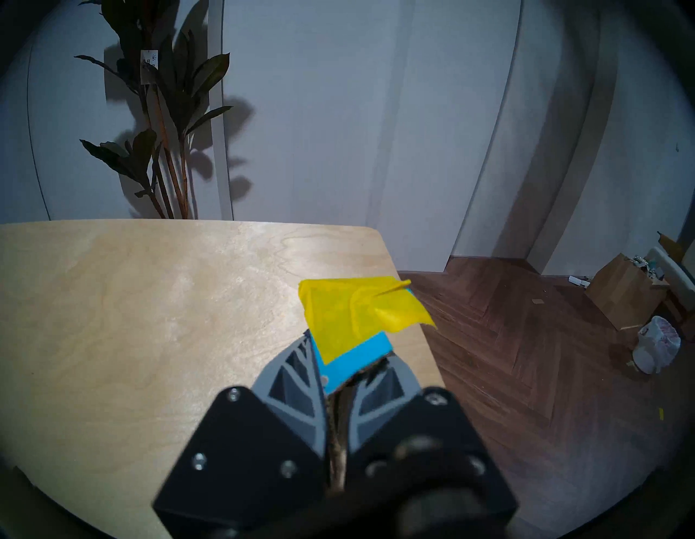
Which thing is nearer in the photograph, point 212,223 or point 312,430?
point 312,430

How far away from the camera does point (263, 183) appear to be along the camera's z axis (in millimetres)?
1411

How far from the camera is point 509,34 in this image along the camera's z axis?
901 mm

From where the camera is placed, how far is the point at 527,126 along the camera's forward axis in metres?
1.331

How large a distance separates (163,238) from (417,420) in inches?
11.90

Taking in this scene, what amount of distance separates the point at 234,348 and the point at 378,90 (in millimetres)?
1382

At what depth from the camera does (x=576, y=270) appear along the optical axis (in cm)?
175.2

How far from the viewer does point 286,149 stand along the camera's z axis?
1.318 meters

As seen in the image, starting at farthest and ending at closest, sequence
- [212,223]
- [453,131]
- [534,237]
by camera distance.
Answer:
[534,237] → [453,131] → [212,223]

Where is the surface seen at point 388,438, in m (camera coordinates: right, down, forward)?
(0.012, 0.044, 0.064)

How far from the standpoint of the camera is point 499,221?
5.533 ft

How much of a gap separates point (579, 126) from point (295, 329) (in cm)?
212.3

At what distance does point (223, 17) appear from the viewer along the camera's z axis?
36.90 inches

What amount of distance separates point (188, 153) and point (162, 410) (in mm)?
1275

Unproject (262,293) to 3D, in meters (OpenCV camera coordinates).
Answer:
(-0.065, 0.022, 0.219)

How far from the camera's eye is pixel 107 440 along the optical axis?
0.110m

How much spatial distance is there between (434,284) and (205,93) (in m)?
1.459

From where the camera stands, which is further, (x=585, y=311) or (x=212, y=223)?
(x=585, y=311)

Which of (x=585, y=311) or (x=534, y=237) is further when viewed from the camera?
(x=534, y=237)

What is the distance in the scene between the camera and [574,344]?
3.923 feet

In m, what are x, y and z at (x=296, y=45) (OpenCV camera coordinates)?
(-0.197, -0.990, 1.050)

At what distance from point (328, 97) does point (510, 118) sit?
101.0 centimetres

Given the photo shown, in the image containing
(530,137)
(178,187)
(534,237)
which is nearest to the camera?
(178,187)
